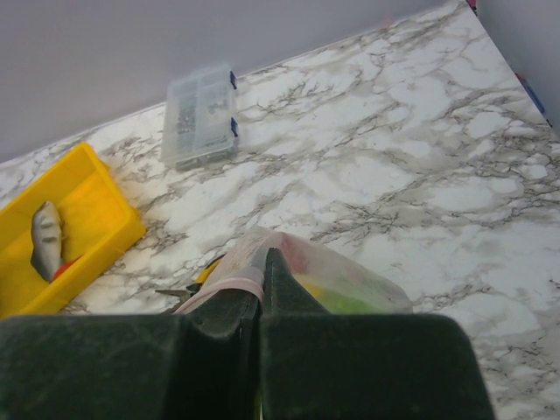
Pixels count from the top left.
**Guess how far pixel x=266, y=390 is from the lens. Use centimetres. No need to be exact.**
3 centimeters

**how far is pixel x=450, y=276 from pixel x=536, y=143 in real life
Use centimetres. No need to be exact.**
22 centimeters

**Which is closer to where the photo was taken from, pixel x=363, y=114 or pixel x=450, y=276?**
pixel x=450, y=276

